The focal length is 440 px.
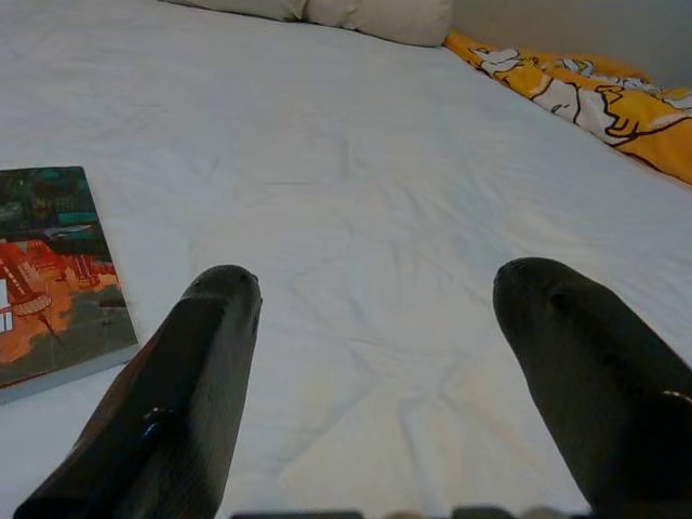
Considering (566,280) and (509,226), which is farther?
(509,226)

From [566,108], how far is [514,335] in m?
0.836

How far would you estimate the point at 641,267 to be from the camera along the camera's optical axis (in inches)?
16.73

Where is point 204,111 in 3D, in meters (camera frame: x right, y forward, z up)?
(-0.172, 0.534, 0.174)

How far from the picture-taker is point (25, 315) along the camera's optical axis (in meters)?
0.242

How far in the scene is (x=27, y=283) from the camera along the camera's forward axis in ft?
0.851

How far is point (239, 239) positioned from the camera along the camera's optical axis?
34.5 centimetres

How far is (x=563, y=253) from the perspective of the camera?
1.377ft

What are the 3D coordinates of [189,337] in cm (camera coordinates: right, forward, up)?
(-2.4, 6.8, -1.3)

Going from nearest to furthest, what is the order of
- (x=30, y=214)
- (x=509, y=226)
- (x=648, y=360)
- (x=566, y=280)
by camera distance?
(x=648, y=360) < (x=566, y=280) < (x=30, y=214) < (x=509, y=226)

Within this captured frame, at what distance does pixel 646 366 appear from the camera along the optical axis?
2.47 inches

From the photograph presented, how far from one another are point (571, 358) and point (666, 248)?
19.39 inches

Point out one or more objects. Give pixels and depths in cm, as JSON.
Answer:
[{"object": "orange patterned blanket", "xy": [584, 103], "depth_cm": 77.8}, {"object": "white quilted bed cover", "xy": [324, 163], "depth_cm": 48.0}, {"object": "book", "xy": [54, 269], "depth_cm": 27.1}]

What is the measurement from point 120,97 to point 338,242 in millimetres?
352

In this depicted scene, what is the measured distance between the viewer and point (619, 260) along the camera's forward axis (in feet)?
1.406

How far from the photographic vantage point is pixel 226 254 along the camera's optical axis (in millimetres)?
327

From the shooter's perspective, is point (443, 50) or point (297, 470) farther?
point (443, 50)

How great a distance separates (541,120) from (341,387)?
69.1 centimetres
